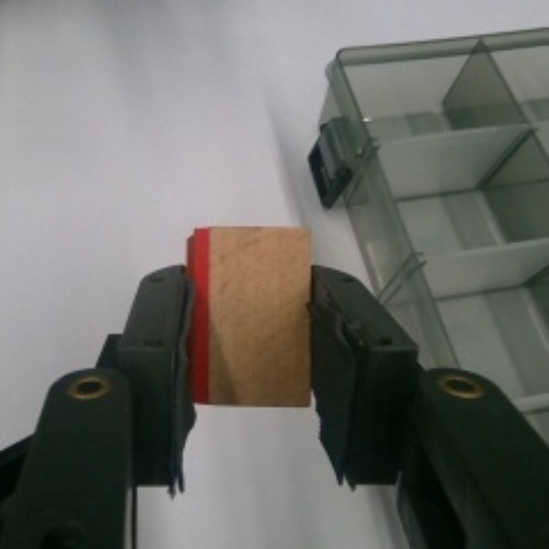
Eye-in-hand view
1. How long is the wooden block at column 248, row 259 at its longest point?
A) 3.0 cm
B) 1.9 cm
A)
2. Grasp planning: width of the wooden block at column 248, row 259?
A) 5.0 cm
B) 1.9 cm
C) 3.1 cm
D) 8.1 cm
B)
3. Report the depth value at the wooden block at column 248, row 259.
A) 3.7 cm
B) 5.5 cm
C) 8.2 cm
C)
